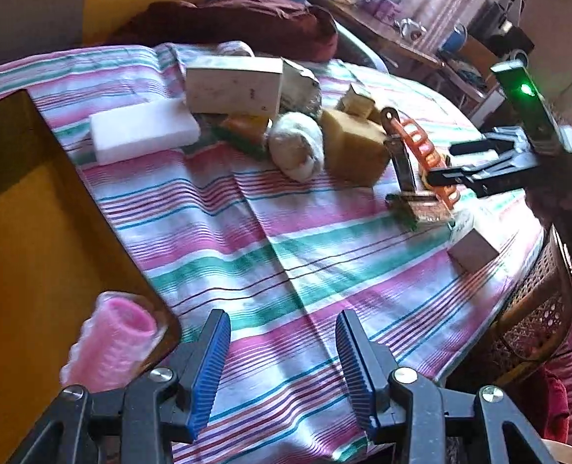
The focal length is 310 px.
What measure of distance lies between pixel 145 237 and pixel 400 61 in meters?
1.328

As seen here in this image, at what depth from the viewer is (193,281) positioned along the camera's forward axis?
201mm

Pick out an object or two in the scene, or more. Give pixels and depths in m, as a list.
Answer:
- white foam block [143,130]: 0.234 m
- tan sponge block [354,147]: 0.307 m
- pink ribbed roller [115,343]: 0.107 m
- pale box [235,86]: 0.271 m
- furry white toy [297,145]: 0.271 m
- orange plastic rack [431,160]: 0.299 m

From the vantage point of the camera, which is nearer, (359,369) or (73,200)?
(359,369)

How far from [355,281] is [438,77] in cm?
183.1

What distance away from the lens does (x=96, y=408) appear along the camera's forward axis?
6.2 cm

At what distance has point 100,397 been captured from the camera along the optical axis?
6.6 centimetres

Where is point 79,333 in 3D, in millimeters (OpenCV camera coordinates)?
(-132, 65, 153)

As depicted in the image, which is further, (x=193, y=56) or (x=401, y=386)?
(x=193, y=56)

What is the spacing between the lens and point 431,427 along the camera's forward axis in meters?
0.054

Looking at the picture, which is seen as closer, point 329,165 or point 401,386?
point 401,386

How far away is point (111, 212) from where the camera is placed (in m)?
0.208

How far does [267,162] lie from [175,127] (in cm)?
9.7

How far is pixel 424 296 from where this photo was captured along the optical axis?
0.277 m

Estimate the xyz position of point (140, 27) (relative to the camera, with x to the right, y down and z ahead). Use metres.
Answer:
(-0.344, -0.489, 0.538)

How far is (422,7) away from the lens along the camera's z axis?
1.181 metres

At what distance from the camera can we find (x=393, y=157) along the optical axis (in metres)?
0.314

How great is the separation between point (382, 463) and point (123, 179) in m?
0.347
